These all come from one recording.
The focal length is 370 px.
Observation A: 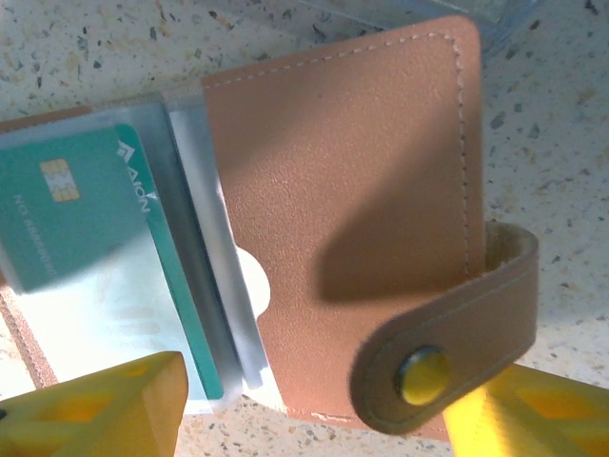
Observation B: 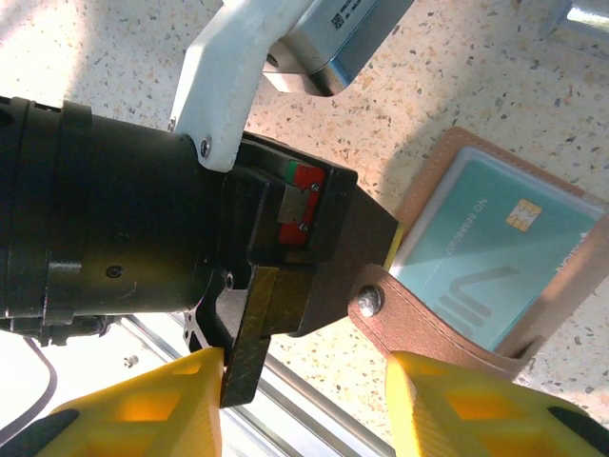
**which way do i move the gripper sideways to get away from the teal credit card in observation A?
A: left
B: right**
B

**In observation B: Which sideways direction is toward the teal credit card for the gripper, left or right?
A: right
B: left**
A

